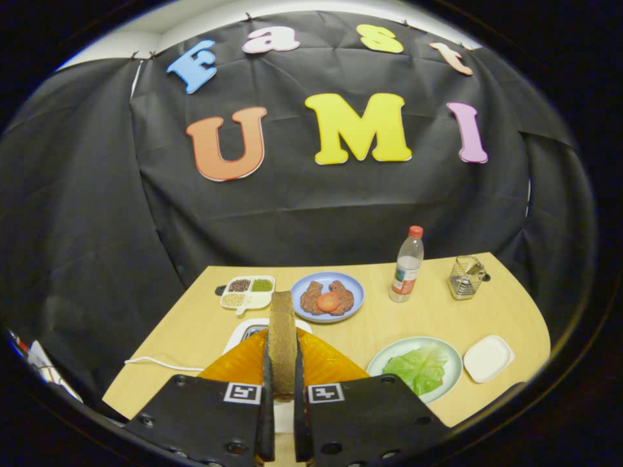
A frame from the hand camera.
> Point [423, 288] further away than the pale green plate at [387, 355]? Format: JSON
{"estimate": true}
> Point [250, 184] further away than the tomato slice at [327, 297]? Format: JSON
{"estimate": true}
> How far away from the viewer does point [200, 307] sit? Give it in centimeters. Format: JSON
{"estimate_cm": 52.2}
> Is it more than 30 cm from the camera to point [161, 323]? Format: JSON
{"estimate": true}
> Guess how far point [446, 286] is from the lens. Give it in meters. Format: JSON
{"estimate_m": 0.544}
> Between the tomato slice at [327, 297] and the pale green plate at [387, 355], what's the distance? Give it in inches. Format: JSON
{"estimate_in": 9.6}
